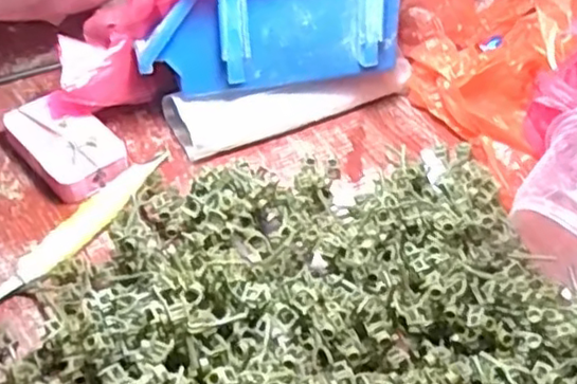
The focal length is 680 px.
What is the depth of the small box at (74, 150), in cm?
41.5
